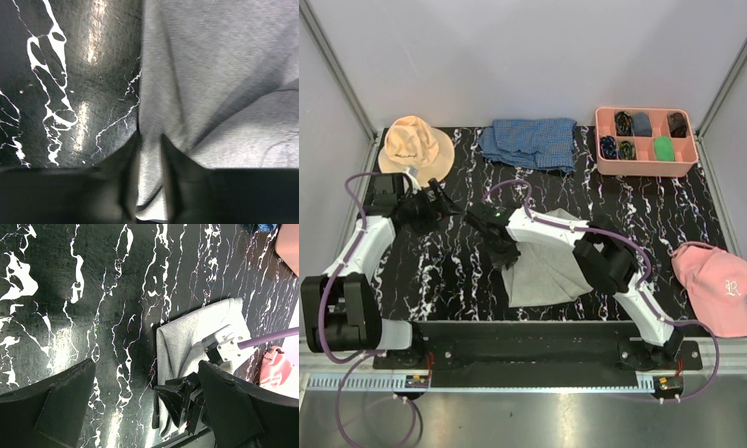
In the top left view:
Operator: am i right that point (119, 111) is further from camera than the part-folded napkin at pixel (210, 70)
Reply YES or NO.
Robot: YES
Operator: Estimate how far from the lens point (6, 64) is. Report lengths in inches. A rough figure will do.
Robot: 5 inches
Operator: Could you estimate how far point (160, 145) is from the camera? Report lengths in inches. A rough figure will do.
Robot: 6 inches
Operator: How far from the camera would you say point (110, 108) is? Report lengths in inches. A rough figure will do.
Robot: 5 inches
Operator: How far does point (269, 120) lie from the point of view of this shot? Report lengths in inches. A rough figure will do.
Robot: 5 inches
